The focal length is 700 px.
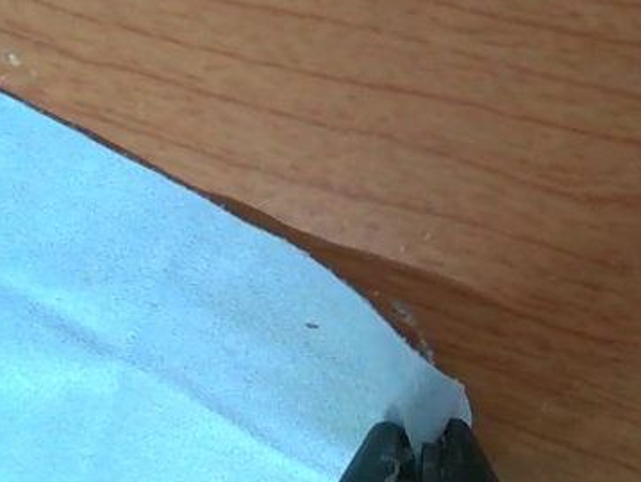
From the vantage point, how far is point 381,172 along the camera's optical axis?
89mm

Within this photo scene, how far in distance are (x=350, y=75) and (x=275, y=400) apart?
0.156ft

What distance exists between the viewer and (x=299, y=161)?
93 mm

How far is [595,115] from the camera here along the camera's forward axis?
0.08 m

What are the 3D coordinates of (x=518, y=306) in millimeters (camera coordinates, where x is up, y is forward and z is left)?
(-8, 88, -25)

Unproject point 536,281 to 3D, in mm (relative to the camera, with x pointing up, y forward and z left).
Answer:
(-5, 86, -27)

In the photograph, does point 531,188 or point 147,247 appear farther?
point 147,247

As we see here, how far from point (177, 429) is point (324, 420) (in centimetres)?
2.4

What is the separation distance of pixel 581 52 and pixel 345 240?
0.04 meters

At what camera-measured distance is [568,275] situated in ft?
0.28

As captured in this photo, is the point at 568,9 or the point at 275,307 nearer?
the point at 568,9

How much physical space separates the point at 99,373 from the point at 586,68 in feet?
0.28

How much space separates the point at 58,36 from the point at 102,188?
0.02 meters

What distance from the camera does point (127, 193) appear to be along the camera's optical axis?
0.10m

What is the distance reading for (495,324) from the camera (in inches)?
3.51

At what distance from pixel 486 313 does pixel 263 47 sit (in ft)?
0.15

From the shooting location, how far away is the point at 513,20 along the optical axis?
0.08 metres

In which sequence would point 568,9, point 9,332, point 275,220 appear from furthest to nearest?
point 9,332 > point 275,220 > point 568,9

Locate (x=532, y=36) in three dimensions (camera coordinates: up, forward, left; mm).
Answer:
(24, 78, -25)

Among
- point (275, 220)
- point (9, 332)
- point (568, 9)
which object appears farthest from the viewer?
point (9, 332)

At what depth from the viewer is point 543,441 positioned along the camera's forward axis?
91 millimetres

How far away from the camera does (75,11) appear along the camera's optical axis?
0.10 m

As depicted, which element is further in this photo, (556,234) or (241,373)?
(241,373)
